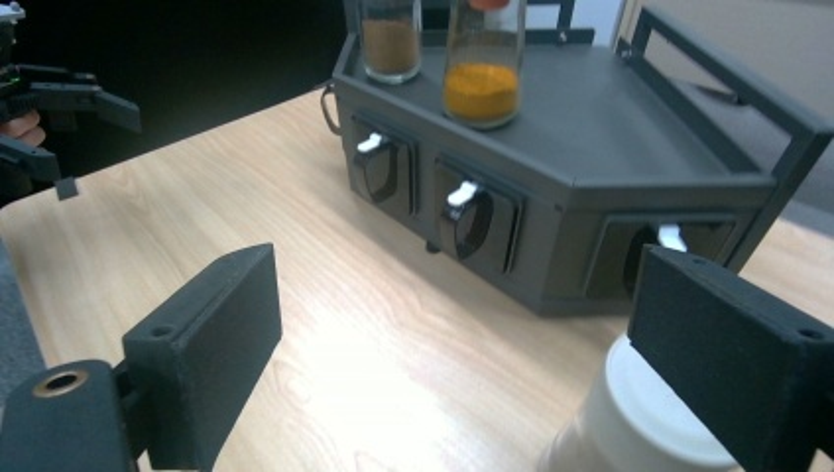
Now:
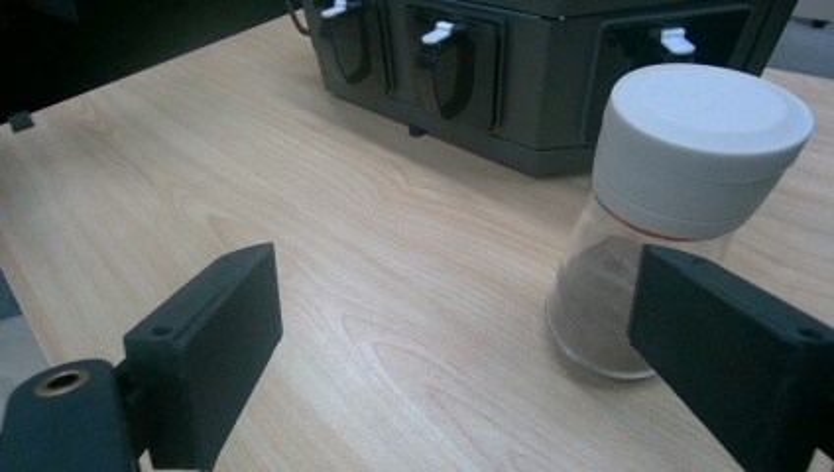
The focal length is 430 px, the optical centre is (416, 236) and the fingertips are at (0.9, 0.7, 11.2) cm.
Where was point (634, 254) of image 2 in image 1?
out of view
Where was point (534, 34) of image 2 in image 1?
[547, 215]
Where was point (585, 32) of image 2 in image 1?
[592, 222]
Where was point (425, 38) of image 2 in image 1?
[451, 198]
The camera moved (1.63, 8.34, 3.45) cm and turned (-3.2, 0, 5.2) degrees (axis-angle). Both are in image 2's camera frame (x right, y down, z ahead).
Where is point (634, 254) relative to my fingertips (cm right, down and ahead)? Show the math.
Same point in image 1: out of view, so can't triangulate
Estimated depth ≈ 16.1 cm
Right of the camera = (x - centre x) * depth / focal length = (634 - 416) * 16.1 / 430 = 8.2 cm
Down from the camera = (y - centre y) * depth / focal length = (254 - 236) * 16.1 / 430 = 0.7 cm
Offset = (right, down, depth) - fingertips = (8.2, 0.7, 16.1) - (0.9, 0.7, 11.2) = (7.3, 0.0, 4.9) cm
Between the fingers? no
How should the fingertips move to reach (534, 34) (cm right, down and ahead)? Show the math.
Same point in image 1: (547, 215)
Lens distortion: small
With the camera's turn undone = (547, 215) rotated by (3.2, 0, -5.2) degrees = (544, 179)
Disparity in y = 179 - 34 = 145 px
Pixels from centre = 179 - 236 = -57 px
Depth = (focal length * move down - pixels from centre * move ahead) / disparity = (430 * 8.34 - (-57) * 3.45) / 145 = (3586.2 - (-196.65)) / 145 = 3782.85 / 145 = 26.1 cm
Right of the camera = (x - centre x) * depth / focal length = (534 - 416) * 26.1 / 430 = 7.2 cm
Down from the camera = (y - centre y) * depth / focal length = (34 - 236) * 26.1 / 430 = -12.3 cm
Offset = (right, down, depth) - fingertips = (7.2, -12.3, 26.1) - (0.9, 0.7, 11.2) = (6.3, -13.0, 14.9) cm
Between the fingers? no
